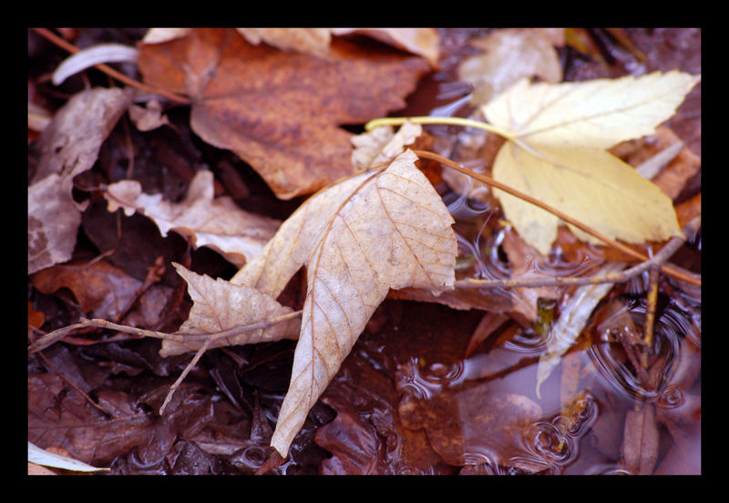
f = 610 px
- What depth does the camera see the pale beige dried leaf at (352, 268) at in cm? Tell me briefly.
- Approximately 13.9 cm.
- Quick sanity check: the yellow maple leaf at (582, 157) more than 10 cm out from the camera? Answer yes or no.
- yes
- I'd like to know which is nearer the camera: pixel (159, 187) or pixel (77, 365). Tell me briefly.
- Going with pixel (77, 365).
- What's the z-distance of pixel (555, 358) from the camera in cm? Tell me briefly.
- Close to 16.4 cm.
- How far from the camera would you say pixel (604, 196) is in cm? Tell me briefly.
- Estimated at 17.4 cm.
